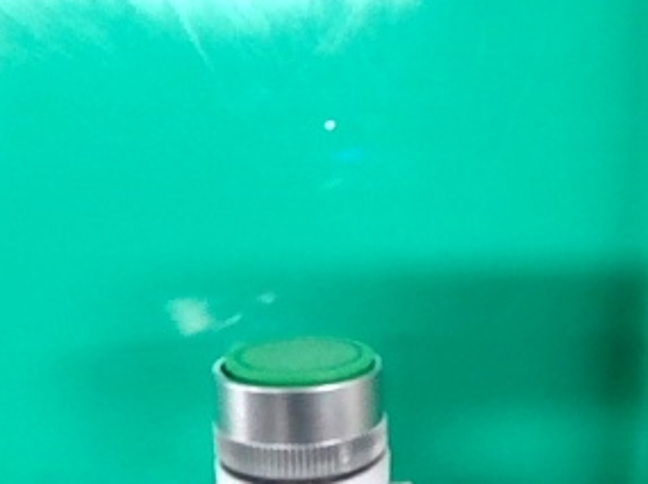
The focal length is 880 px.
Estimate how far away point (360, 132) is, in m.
0.187
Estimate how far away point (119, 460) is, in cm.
19.9
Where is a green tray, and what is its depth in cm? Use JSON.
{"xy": [85, 55], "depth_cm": 18.5}
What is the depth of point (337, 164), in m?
0.189
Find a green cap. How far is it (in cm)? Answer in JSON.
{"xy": [303, 362], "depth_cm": 14.4}
